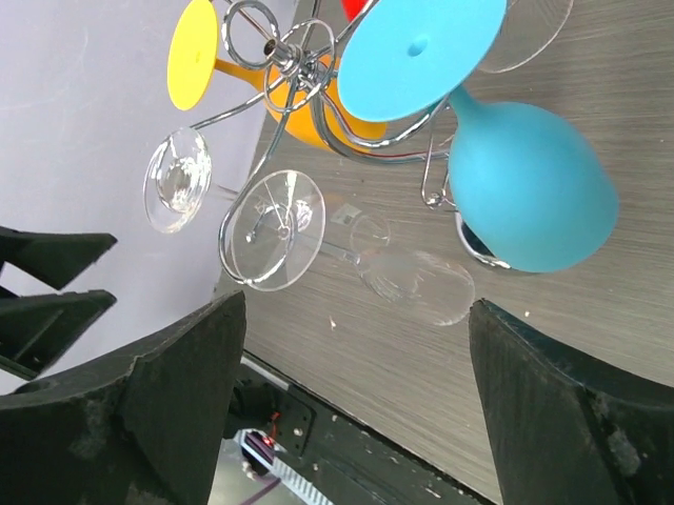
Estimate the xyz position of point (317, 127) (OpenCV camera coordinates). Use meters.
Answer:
(-0.012, -0.082, 0.300)

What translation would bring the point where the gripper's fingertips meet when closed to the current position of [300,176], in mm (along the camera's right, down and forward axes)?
(-22, -54, 69)

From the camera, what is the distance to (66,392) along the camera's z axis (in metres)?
0.07

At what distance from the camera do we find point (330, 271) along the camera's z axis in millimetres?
676

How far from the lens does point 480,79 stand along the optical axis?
1.822 ft

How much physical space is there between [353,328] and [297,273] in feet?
1.37

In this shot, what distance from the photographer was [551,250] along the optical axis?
248 mm

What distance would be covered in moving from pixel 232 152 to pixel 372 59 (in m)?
0.79

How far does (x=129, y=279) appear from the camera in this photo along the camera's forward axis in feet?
2.77

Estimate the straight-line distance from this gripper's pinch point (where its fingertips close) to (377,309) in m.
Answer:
0.45

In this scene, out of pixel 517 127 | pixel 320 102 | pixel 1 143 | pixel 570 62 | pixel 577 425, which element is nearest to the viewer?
pixel 577 425

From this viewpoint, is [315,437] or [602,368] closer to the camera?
[602,368]

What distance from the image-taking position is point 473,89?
1.840ft

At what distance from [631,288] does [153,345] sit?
16.78 inches

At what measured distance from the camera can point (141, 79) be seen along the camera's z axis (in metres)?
0.79

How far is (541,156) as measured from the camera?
0.22m

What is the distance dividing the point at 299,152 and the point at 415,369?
430 mm

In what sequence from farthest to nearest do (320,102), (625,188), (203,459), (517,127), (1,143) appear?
(1,143)
(625,188)
(320,102)
(517,127)
(203,459)

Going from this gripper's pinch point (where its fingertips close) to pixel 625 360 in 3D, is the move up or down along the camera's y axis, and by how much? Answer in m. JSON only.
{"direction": "down", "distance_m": 0.079}

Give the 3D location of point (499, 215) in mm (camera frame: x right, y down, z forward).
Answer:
(85, -19, 232)

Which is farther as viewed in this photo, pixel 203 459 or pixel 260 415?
pixel 260 415

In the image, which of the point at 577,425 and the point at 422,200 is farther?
the point at 422,200

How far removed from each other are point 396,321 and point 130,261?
526mm

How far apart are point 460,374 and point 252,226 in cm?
35.1

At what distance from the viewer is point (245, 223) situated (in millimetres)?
236

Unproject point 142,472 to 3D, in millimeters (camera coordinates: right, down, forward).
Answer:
(-35, 40, 84)

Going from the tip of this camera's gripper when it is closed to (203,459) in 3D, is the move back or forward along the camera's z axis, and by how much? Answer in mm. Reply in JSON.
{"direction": "back", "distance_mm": 34}
